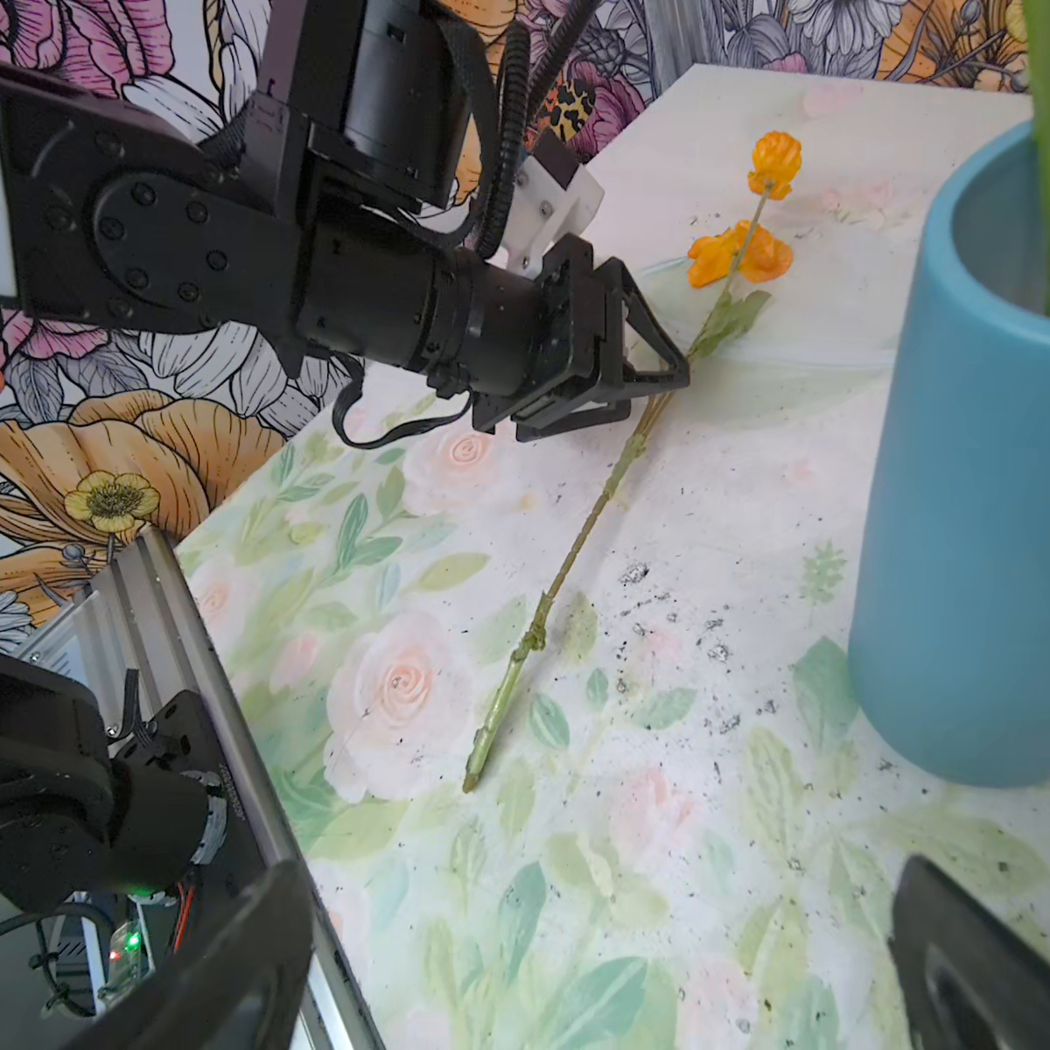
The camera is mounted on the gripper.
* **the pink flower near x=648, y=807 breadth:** 4 cm
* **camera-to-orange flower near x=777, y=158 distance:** 40 cm
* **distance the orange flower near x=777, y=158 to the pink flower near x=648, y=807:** 40 cm
